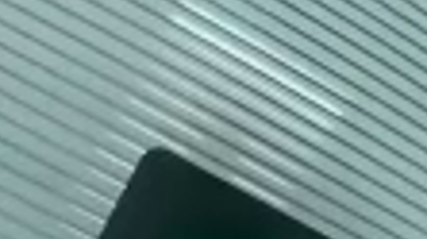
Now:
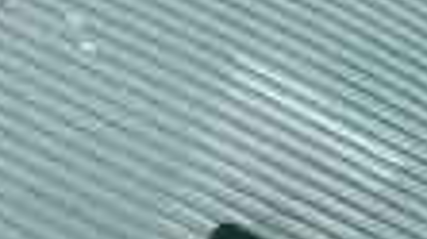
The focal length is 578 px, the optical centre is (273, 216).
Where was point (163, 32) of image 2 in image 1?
out of view
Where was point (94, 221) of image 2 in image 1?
[15, 152]
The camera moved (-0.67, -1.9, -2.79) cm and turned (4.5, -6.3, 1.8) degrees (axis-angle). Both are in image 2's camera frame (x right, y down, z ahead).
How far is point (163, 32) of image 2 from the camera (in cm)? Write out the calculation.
Match in image 1: out of view, so can't triangulate
Depth by eye: about 68.4 cm
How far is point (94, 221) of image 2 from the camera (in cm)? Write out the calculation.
Match in image 1: (15, 152)
Lens distortion: too large to triangulate
Depth by eye: about 65.0 cm
